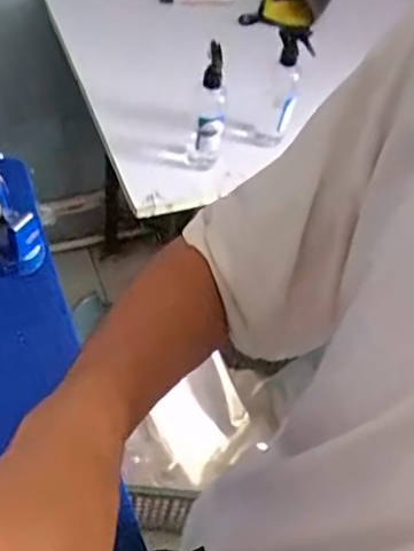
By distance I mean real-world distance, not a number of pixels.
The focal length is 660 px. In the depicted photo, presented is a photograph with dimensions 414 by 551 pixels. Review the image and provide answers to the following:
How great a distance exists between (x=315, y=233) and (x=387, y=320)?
9.7 centimetres

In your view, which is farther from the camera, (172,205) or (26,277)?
(172,205)

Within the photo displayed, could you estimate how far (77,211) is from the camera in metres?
1.81

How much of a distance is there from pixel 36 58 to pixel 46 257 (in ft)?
2.72

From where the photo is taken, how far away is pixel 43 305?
80.2 cm

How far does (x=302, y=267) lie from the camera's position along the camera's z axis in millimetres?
373

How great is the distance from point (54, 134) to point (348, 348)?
1.51 meters

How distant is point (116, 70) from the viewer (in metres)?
1.24

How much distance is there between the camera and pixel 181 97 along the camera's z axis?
1.33m

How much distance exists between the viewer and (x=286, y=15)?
1366mm

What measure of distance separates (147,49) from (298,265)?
99.4 centimetres

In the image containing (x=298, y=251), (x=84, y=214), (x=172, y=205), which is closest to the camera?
(x=298, y=251)

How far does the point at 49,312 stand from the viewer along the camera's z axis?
0.81 meters

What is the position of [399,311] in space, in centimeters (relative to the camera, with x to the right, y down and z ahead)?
(7.5, 1.4, 26.5)

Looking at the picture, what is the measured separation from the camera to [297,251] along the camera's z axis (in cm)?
37.0

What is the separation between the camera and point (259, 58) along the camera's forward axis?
4.428 ft

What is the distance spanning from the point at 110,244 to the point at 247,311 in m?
1.47

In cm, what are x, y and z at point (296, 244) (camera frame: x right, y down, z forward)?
(4.8, -1.6, 37.0)

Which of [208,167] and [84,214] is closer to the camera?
[208,167]

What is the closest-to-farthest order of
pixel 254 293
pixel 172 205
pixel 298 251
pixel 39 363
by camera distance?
pixel 298 251 → pixel 254 293 → pixel 39 363 → pixel 172 205

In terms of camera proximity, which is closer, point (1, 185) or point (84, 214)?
point (1, 185)

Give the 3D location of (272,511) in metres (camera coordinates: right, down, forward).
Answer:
(0.033, 0.120, 0.331)

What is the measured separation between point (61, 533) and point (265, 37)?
1.25 m
